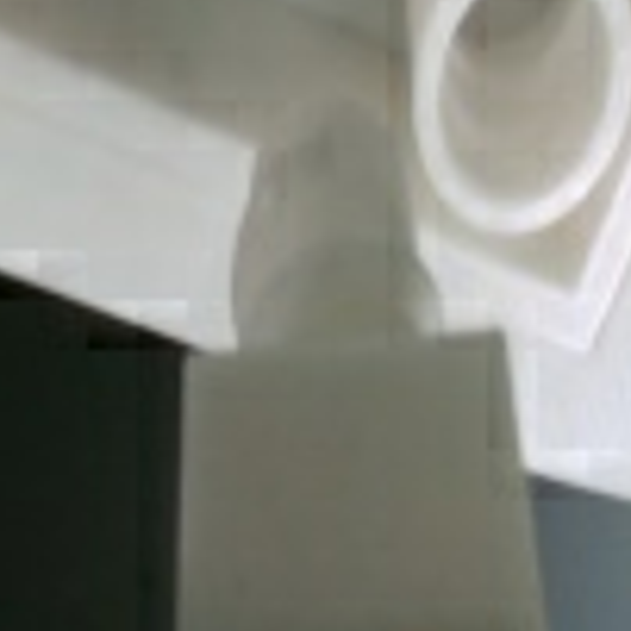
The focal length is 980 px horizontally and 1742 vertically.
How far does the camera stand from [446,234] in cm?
16.6

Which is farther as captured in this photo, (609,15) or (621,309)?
(621,309)

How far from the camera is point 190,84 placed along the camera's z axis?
6.14 inches

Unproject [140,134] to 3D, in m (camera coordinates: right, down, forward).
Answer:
(-0.028, -0.016, 0.154)

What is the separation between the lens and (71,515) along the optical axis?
232 millimetres

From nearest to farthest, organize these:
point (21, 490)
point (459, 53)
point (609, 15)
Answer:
1. point (609, 15)
2. point (459, 53)
3. point (21, 490)

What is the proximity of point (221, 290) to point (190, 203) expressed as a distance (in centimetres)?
1.2

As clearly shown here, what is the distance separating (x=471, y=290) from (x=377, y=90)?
0.03 metres

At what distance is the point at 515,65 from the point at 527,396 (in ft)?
0.11

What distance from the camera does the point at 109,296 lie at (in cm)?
16.7

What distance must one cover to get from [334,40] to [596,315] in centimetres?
5.2

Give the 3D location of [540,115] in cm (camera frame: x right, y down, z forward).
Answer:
(3.6, -1.8, 16.0)

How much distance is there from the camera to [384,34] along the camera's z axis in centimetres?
17.6

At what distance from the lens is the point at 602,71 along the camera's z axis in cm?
14.9

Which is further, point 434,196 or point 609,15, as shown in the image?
point 434,196

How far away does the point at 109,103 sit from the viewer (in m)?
0.15

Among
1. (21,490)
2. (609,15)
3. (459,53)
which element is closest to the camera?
(609,15)

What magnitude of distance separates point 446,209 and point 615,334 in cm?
3.2

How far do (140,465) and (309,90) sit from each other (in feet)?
0.27

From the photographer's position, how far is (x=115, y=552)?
0.24 meters

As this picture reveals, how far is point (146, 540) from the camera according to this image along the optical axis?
236 millimetres

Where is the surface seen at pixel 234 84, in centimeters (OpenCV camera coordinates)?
(-1.3, -2.1, 15.9)
